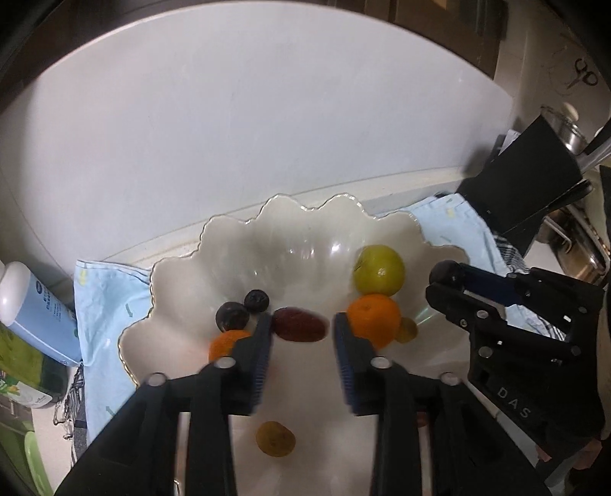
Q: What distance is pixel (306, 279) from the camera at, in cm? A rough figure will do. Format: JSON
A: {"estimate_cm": 22}
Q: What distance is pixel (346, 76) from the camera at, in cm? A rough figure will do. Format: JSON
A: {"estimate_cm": 15}
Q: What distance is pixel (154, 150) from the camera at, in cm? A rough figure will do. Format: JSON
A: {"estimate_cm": 13}
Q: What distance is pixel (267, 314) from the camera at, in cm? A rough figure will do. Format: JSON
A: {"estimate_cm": 12}
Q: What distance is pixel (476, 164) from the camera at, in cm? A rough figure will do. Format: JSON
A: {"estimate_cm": 36}
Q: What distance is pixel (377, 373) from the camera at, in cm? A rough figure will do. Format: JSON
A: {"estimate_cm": 7}
